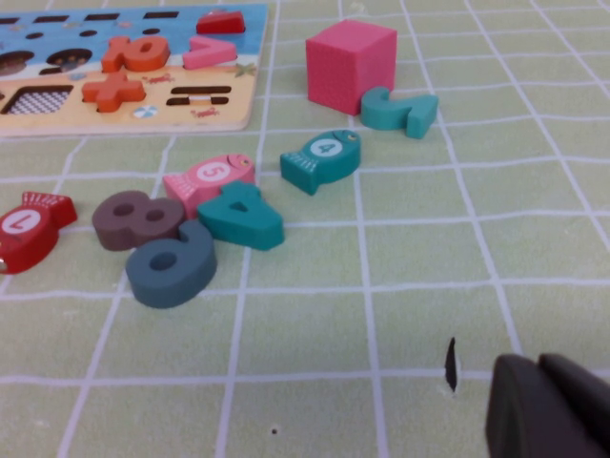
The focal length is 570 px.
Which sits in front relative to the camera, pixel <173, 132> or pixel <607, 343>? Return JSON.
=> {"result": "pixel <607, 343>"}
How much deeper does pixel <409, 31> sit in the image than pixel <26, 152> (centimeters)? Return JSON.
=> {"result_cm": 12.7}
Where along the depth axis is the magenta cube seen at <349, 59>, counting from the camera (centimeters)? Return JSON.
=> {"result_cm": 35.9}
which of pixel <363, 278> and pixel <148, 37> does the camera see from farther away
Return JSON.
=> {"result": "pixel <148, 37>"}
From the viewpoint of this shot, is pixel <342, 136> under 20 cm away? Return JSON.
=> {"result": false}
